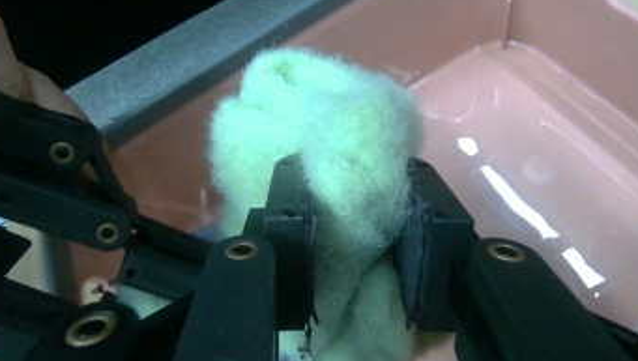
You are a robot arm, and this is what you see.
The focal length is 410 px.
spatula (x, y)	No spatula visible
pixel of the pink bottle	Not found
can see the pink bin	Yes
